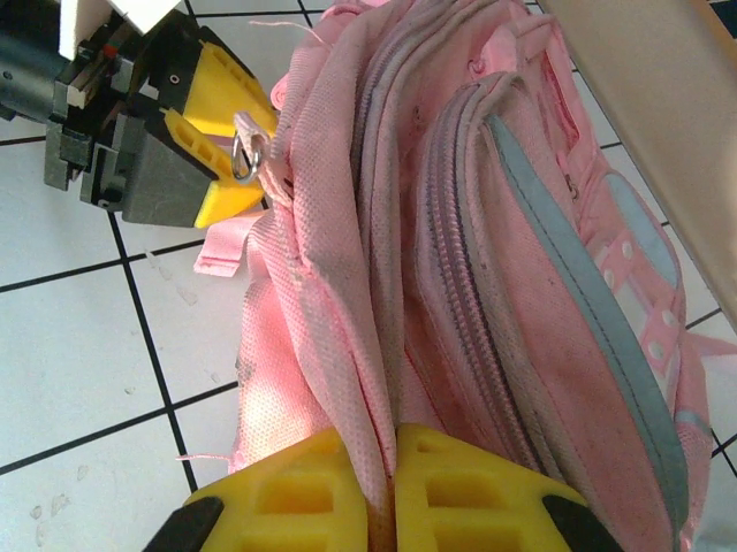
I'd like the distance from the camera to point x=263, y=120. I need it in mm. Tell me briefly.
That's 275 millimeters.

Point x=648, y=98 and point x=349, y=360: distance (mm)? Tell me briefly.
Approximately 553 millimeters.

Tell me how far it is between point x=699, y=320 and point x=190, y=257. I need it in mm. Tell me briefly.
463 millimeters or so.

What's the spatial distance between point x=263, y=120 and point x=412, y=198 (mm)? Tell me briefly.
Straight line: 187 millimeters.

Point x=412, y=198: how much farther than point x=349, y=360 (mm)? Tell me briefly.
I'd say 46 millimeters.

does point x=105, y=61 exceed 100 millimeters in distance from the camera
yep

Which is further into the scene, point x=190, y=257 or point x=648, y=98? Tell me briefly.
I think point x=648, y=98.

